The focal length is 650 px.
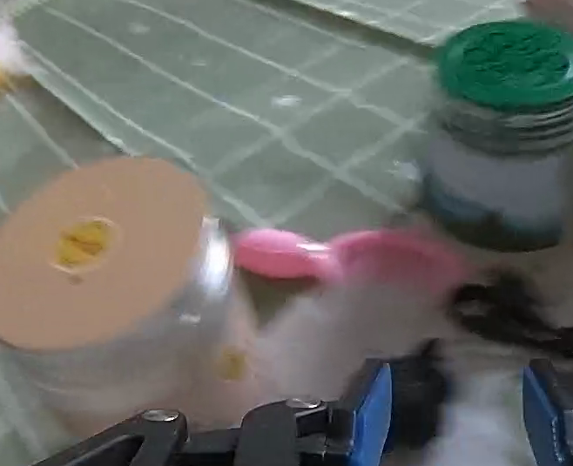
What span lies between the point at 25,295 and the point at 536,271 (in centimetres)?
19.5

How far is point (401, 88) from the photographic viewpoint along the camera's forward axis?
0.374 metres

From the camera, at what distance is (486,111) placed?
226mm

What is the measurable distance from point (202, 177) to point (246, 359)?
16.9cm

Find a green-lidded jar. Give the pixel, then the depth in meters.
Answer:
(511, 139), 0.227 meters

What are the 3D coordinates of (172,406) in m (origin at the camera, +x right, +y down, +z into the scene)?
(-0.033, 0.047, 0.176)

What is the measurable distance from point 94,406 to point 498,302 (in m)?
0.157

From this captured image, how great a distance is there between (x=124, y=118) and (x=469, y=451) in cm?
31.0

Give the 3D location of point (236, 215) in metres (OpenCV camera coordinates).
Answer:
(-0.025, -0.008, 0.324)

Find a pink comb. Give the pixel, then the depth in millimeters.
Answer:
[353, 253], 285 millimeters

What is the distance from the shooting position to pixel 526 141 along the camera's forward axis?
22.6 cm

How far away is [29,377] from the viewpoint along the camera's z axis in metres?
0.168

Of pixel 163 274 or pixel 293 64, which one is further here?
pixel 293 64

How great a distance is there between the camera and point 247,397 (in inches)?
7.96

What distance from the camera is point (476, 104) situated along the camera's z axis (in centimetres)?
22.7

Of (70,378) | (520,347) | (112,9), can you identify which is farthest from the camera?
(112,9)

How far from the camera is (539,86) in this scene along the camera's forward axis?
226 mm

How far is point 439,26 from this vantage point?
421 mm

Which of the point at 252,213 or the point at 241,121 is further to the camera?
the point at 241,121

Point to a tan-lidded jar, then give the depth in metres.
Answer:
[100, 253], 0.173 metres
